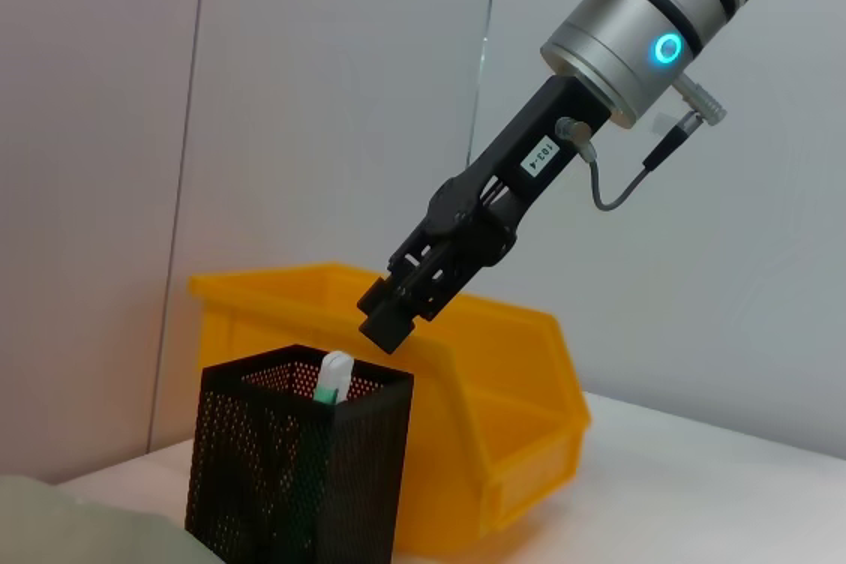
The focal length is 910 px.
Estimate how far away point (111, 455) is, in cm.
57.2
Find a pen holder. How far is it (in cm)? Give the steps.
Pixel: (300, 467)
Edge pixels: (194, 446), (401, 471)
Apparent size = sqrt((401 - 194)^2 + (471 - 446)^2) = 209 px
Real size ≈ 9.7 cm
Distance = focal length * real size / apparent size = 910 * 9.7 / 209 = 42.2 cm
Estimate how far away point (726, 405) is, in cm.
86.6
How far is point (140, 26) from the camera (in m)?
0.540
